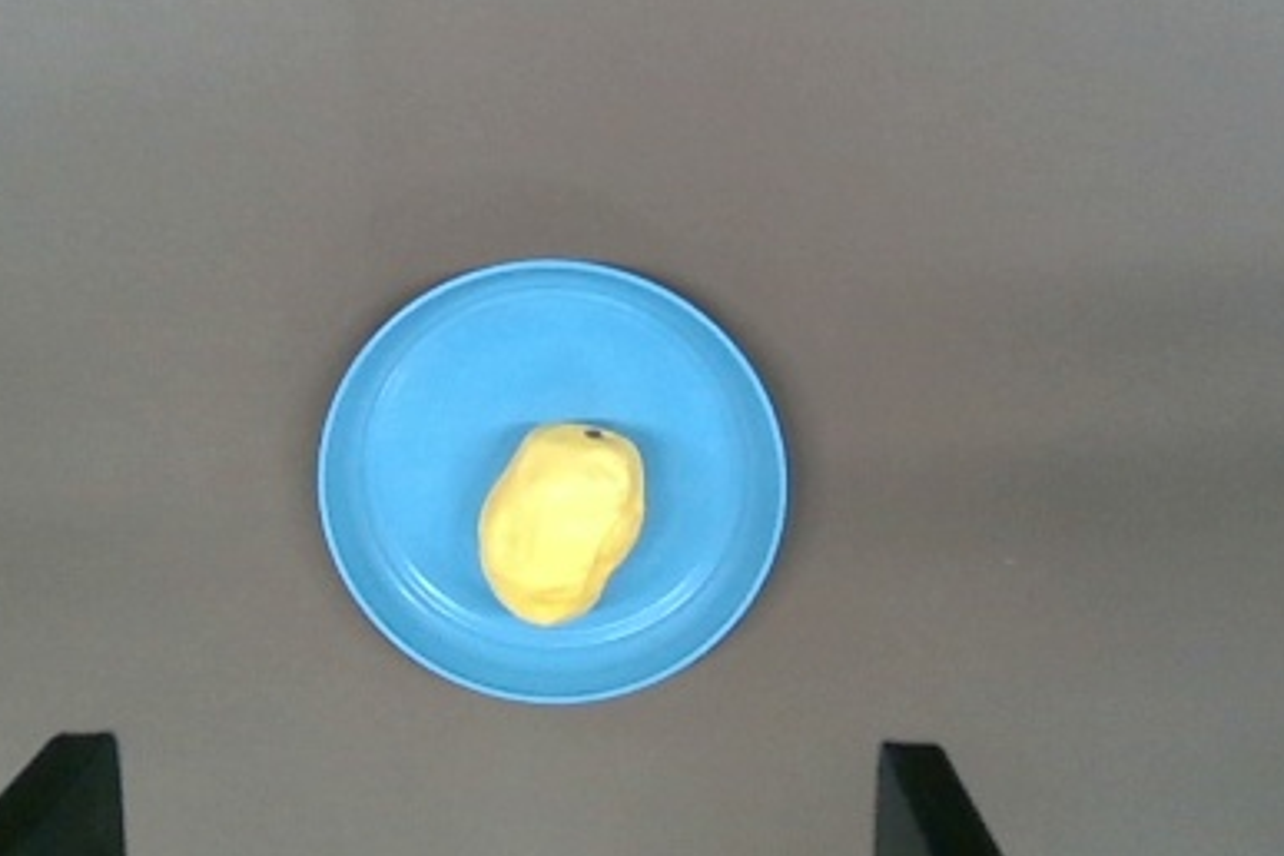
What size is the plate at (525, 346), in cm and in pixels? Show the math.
Actual span ≈ 20.1 cm
Edge pixels: (320, 481), (787, 481)
Apparent span = 787 - 320 = 467 px
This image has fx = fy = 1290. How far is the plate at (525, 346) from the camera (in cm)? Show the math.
Distance from the camera = focal length · actual span / apparent span = 1290 · 20.1 / 467 = 55.5 cm
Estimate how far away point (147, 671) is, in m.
0.59
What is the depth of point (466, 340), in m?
0.55
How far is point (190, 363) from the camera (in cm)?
55.7
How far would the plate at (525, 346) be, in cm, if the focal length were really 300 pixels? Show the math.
Distance from the camera = focal length · actual span / apparent span = 300 · 20.1 / 467 = 12.9 cm
